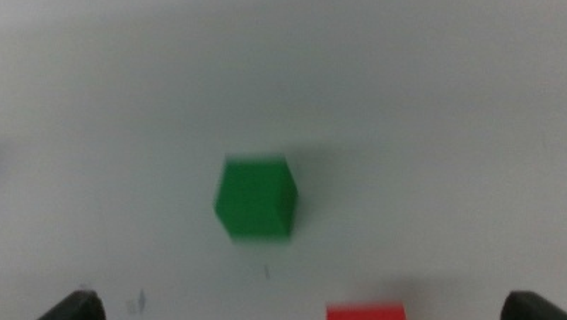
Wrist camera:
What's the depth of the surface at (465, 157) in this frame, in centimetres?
51.6
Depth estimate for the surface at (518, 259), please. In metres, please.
0.458
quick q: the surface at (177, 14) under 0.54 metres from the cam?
no
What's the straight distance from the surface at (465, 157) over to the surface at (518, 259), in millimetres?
95
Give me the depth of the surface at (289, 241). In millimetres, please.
511
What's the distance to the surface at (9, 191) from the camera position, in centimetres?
60.3
